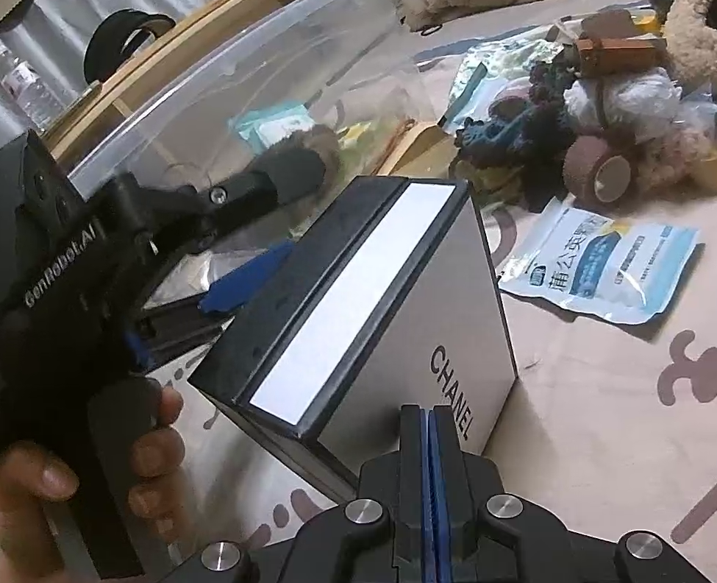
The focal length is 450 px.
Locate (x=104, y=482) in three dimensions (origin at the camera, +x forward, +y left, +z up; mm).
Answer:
(137, 95, -68)

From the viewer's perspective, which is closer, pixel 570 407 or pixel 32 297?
pixel 32 297

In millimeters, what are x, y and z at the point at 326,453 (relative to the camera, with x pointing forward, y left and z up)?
(103, 8, -38)

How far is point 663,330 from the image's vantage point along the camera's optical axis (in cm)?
16.2

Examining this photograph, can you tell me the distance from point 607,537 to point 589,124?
0.699 ft

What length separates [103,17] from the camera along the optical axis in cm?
83.9

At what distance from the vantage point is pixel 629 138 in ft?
0.669

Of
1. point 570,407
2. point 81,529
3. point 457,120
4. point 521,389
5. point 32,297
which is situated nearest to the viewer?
point 32,297

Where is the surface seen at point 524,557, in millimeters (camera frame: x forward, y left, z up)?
(63, -27, -45)

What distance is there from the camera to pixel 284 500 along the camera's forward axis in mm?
224

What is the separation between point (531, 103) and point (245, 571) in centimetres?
28.9

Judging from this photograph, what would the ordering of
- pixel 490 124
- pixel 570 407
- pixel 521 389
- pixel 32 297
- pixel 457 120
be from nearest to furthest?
pixel 32 297, pixel 570 407, pixel 521 389, pixel 490 124, pixel 457 120

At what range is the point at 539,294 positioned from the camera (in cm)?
21.9

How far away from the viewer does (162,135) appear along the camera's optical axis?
24.0cm

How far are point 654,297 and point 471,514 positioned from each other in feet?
0.483

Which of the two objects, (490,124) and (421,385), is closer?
(421,385)

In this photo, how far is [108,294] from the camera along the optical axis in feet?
0.396

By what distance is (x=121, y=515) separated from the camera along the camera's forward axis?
5.30 inches

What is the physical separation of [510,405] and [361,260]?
107 millimetres

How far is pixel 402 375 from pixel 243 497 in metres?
0.176

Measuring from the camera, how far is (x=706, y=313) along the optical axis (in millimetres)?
152

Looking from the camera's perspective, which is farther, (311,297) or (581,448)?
(581,448)

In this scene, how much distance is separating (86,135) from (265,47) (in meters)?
0.527
